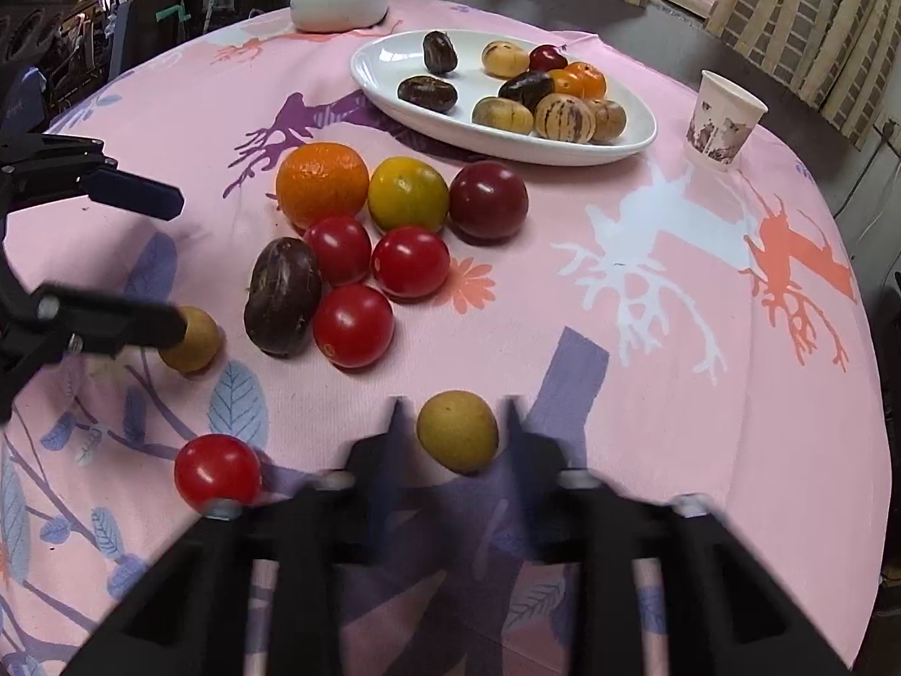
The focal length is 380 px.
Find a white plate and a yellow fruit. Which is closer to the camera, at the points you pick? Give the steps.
White plate: at (387, 60), depth ≈ 29.0 cm
Yellow fruit: at (456, 425), depth ≈ 11.5 cm
Compare the depths: 11.5 < 29.0
Closer: yellow fruit
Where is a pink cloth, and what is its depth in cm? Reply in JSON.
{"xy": [674, 318], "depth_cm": 17.3}
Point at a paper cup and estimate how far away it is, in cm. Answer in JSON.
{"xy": [726, 113], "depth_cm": 24.2}
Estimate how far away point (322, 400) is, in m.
0.134
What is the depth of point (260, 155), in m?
0.198
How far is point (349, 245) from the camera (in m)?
0.151
